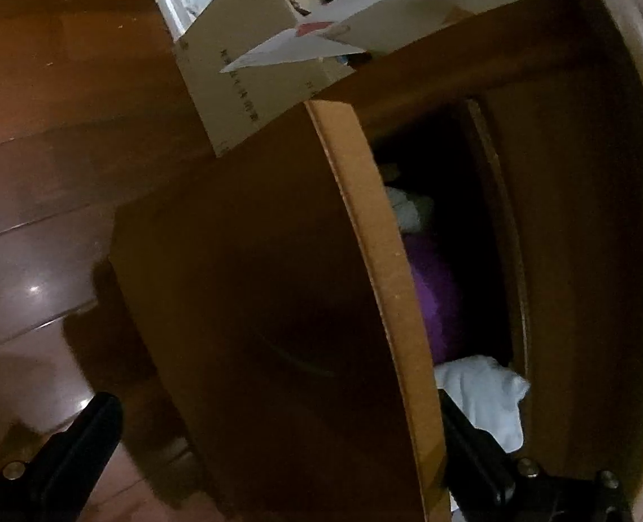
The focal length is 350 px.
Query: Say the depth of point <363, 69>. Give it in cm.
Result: 13.6 cm
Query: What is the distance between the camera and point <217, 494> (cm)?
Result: 40.7 cm
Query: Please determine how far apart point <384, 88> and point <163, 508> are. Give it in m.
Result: 0.510 m
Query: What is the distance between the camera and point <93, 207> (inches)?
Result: 14.1 in
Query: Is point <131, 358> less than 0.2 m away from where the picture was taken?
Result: no
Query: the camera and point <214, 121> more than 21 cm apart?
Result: yes
